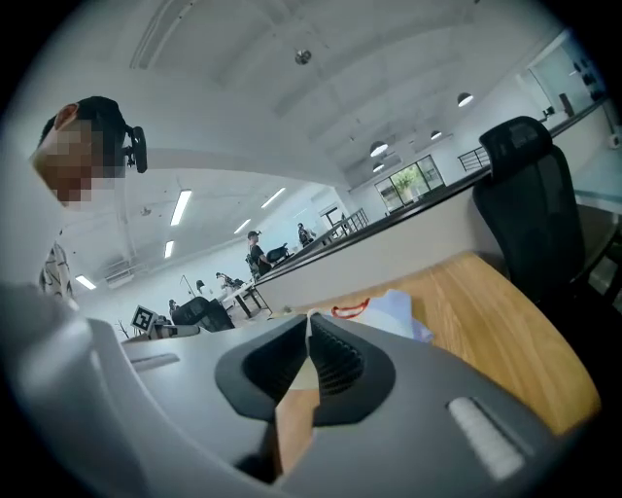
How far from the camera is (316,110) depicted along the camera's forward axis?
2.658 metres

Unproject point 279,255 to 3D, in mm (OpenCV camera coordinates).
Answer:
(-356, 137, 1605)

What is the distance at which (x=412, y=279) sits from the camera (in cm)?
53.4

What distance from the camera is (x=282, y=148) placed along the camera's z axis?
215.0 centimetres

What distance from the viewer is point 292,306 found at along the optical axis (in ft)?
3.074

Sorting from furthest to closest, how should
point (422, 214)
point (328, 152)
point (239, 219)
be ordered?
1. point (239, 219)
2. point (328, 152)
3. point (422, 214)

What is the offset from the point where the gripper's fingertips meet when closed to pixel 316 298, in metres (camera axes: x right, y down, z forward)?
(0.035, 0.270, 0.722)

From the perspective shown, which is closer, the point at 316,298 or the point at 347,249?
the point at 347,249

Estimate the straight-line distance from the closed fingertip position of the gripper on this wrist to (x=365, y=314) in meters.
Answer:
0.497

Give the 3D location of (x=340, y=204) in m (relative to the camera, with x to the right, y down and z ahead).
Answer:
(1.011, -1.325, 4.959)

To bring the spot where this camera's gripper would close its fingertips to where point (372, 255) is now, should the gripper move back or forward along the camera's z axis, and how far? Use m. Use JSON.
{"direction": "forward", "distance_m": 0.520}

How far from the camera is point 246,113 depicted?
1638 mm

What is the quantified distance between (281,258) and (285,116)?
297.9 centimetres

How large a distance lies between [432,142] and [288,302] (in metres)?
7.557

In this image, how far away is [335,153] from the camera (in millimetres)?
4668

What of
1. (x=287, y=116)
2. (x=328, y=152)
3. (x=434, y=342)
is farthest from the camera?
(x=328, y=152)

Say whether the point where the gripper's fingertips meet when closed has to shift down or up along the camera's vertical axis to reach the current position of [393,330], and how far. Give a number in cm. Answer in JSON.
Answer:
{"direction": "down", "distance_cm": 19.8}

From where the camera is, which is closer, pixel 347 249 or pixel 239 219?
pixel 347 249

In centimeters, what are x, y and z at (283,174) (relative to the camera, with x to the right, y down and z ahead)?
(-44.9, -108.9, 220.1)

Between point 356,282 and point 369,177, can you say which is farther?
point 369,177

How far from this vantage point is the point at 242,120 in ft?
4.955

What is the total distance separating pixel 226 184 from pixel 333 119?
3.328 meters

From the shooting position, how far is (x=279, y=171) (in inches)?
80.70

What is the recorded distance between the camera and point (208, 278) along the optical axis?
186.90 inches

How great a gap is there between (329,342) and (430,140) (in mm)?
7544

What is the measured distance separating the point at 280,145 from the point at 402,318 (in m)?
2.657

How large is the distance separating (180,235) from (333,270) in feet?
18.857
